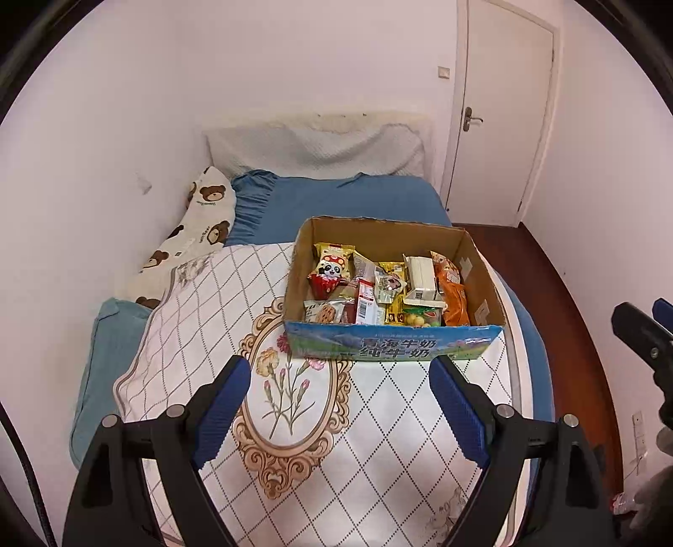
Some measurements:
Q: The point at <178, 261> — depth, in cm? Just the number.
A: 100.8
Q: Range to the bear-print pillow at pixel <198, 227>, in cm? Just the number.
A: 115.1
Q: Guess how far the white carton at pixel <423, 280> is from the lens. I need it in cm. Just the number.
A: 42.3
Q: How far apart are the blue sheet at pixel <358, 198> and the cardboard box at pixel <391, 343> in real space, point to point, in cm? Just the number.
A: 116.2
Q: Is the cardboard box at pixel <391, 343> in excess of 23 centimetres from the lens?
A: Yes.
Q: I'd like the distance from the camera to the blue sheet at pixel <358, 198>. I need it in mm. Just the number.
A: 1361
